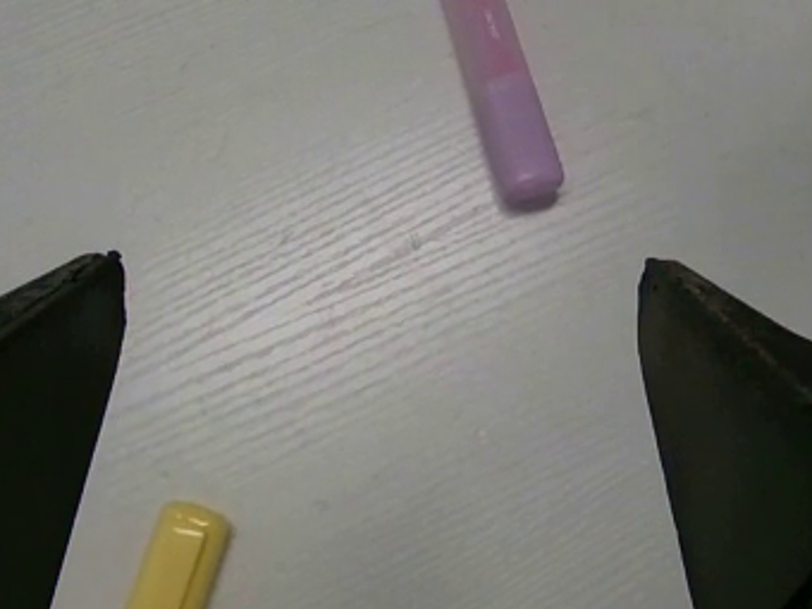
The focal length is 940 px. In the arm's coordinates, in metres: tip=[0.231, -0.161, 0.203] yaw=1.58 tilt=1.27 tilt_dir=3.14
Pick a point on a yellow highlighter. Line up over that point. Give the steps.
Yellow highlighter: pixel (158, 607)
Going straight down, the gripper lands at: (378, 425)
Gap right in the picture ≈ -0.069 m
Gap up in the picture ≈ -0.058 m
Picture right, in the arm's axes = (cos(yaw), sin(yaw)) = (cos(1.58), sin(1.58)) = (-0.009, 1.000)
Picture up, in the arm's axes = (-sin(yaw), cos(yaw)) = (-1.000, -0.009)
Move = gap right · picture right + gap up · picture up = -0.069 · (-0.009, 1.000) + (-0.058) · (-1.000, -0.009) = (0.059, -0.068) m
Target = tip + move = (0.231, -0.161) + (0.059, -0.068) = (0.290, -0.229) m
Length of the move = √(0.059² + (-0.068)²) = 0.090 m
Already lined up (within 0.02 m)? 0.090 ≥ 0.02, so no
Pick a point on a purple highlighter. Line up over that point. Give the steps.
Purple highlighter: pixel (497, 60)
Going straight down, the gripper lands at: (378, 425)
Gap right in the picture ≈ 0.043 m
Gap up in the picture ≈ 0.133 m
Picture right, in the arm's axes = (cos(yaw), sin(yaw)) = (cos(1.58), sin(1.58)) = (-0.009, 1.000)
Picture up, in the arm's axes = (-sin(yaw), cos(yaw)) = (-1.000, -0.009)
Move = gap right · picture right + gap up · picture up = 0.043 · (-0.009, 1.000) + 0.133 · (-1.000, -0.009) = (-0.133, 0.042) m
Target = tip + move = (0.231, -0.161) + (-0.133, 0.042) = (0.098, -0.119) m
Length of the move = √((-0.133)² + 0.042²) = 0.139 m
Already lined up (within 0.02 m)? 0.139 ≥ 0.02, so no
